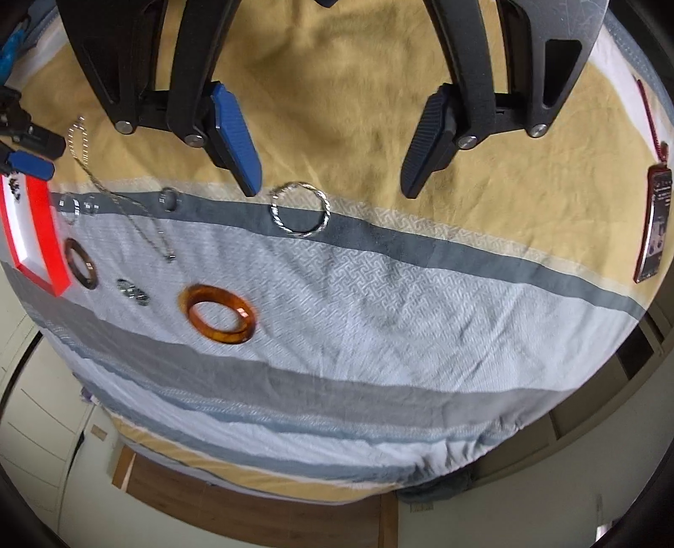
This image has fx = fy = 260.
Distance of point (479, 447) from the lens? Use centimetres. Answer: About 44.6 cm from the camera.
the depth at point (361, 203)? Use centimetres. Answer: I'd say 16.4 cm.
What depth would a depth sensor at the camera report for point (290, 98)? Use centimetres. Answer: I'd say 13.1 cm.
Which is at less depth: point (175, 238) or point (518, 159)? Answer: Point (518, 159) sits closer.
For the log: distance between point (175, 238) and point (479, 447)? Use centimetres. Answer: Estimated: 74.7 cm.
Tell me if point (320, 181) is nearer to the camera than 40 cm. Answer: Yes
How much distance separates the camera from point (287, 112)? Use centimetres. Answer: Roughly 13.6 cm.
